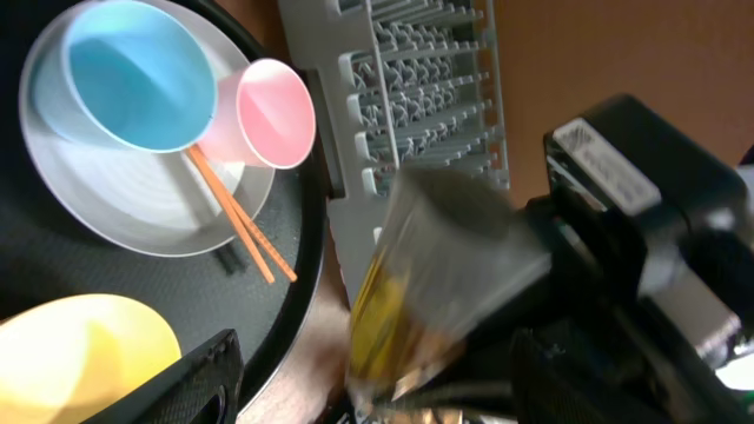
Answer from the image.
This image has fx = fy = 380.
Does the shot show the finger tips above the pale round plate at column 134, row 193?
No.

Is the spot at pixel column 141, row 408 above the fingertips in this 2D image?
No.

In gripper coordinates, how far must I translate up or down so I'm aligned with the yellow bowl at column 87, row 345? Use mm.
Down: 115 mm.

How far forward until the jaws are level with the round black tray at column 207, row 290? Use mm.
Around 193 mm.

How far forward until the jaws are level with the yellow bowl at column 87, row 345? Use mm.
Around 113 mm.

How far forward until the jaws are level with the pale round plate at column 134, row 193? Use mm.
Around 180 mm.

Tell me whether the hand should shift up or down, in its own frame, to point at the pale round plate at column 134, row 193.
Down.

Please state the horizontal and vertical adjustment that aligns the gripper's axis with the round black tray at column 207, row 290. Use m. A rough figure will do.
Left: 0.15 m, down: 0.13 m.

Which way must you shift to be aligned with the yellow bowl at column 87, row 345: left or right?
Left.

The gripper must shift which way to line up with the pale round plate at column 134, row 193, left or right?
Left.

